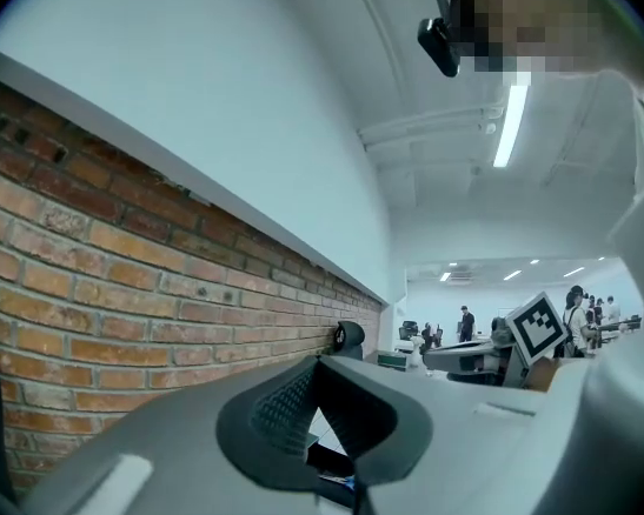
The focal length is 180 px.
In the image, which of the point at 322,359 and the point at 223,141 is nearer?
the point at 322,359

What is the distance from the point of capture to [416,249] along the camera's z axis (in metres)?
2.63

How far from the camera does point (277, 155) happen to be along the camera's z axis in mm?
513

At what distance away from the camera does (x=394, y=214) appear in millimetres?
2996

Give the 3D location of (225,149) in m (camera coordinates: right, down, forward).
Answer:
(-0.220, -0.254, 0.349)

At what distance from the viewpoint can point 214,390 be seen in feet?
0.19

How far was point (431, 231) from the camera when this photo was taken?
8.544 feet

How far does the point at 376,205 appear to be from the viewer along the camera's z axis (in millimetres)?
1900

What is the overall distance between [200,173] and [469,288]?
240.68 inches

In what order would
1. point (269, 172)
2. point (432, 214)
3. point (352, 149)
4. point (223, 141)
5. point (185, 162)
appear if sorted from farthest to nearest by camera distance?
1. point (432, 214)
2. point (352, 149)
3. point (269, 172)
4. point (223, 141)
5. point (185, 162)

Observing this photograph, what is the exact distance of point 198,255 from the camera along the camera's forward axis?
413 mm

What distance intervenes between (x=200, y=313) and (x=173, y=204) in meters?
0.29

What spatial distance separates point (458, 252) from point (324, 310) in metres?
2.45

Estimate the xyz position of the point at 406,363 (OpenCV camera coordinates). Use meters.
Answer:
(0.729, 0.894, 1.284)

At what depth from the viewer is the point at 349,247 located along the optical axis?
1.03 m

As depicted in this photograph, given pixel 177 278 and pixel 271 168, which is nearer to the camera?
pixel 177 278

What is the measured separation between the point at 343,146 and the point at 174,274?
117.6cm

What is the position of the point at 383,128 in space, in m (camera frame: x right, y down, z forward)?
(0.562, -1.182, 1.403)

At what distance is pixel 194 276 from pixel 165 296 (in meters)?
0.09

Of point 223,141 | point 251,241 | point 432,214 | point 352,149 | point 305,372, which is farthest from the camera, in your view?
point 432,214

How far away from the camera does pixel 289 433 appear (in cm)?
6.5

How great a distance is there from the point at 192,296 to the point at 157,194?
27.1 centimetres

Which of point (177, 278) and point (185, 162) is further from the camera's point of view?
point (177, 278)
